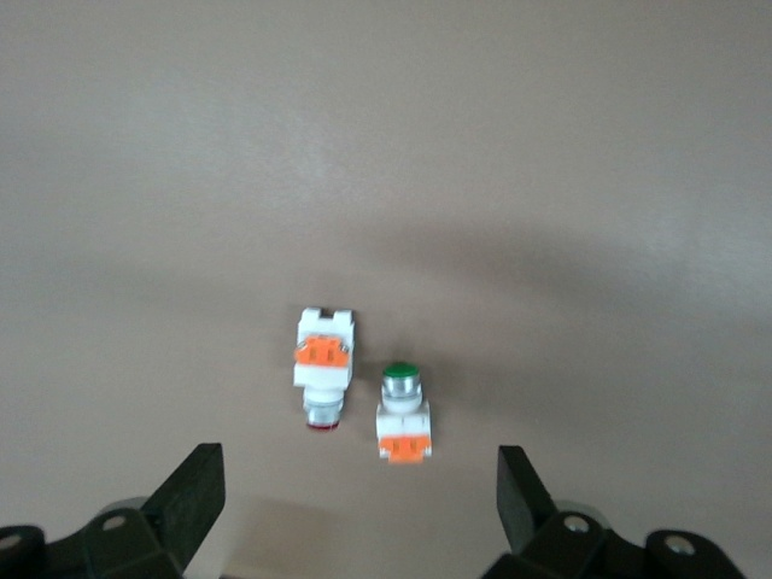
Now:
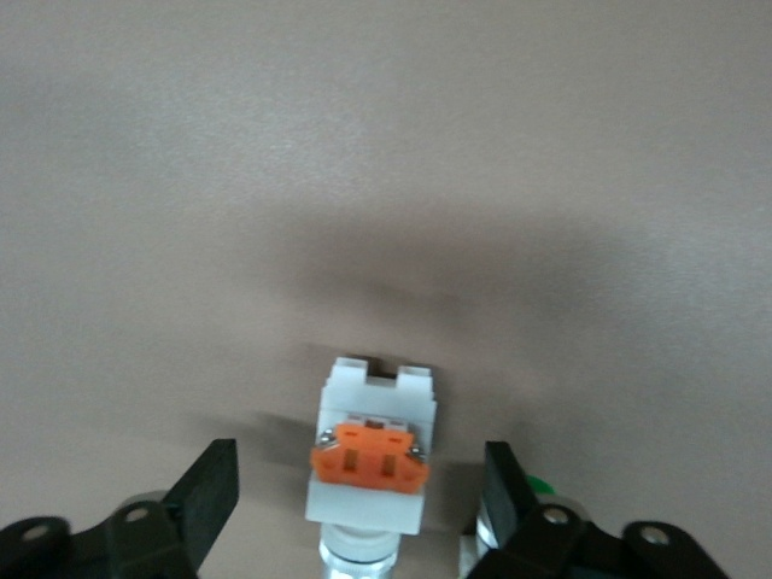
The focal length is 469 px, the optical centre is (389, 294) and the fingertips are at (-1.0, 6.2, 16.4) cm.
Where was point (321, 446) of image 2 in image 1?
[299, 349]
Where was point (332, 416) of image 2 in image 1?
[303, 335]
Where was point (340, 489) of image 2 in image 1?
[310, 367]
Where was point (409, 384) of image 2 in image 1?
[340, 318]
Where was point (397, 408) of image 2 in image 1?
[334, 329]
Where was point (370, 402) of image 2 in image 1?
[321, 327]
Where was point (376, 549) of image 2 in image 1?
[331, 396]
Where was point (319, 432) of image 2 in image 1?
[298, 343]
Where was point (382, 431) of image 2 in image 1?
[327, 339]
